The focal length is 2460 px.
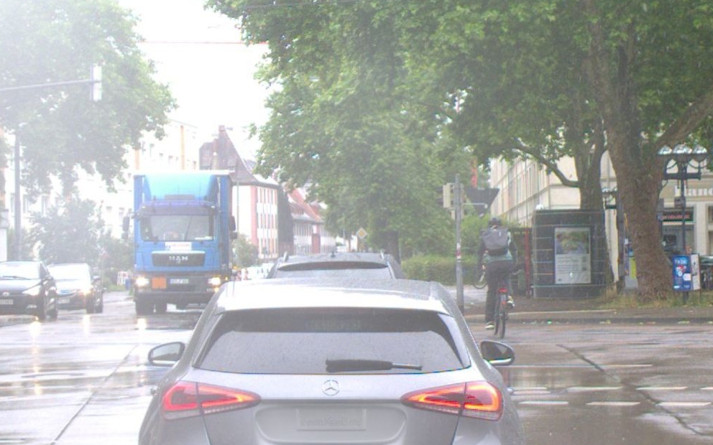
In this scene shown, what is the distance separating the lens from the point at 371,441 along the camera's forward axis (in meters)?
10.6

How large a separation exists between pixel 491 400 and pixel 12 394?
2.04m

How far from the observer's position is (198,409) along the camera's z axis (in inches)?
419

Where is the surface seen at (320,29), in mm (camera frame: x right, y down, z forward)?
(-927, -4957, 63526)

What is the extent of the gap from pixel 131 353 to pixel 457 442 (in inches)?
56.5

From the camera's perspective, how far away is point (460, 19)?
55167 mm

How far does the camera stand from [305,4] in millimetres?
59633

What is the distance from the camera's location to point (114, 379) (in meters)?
10.5

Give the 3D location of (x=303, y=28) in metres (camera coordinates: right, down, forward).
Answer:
(-1.28, -4.69, 59.91)

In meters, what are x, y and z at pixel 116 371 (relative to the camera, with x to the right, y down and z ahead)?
(-1.02, 0.63, 10.49)

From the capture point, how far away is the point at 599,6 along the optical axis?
2461 inches

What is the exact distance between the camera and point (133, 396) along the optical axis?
10473 mm

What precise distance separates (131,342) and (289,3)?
4829 cm

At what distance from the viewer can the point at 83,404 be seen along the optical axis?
10.5 m

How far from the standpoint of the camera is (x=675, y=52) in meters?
67.1
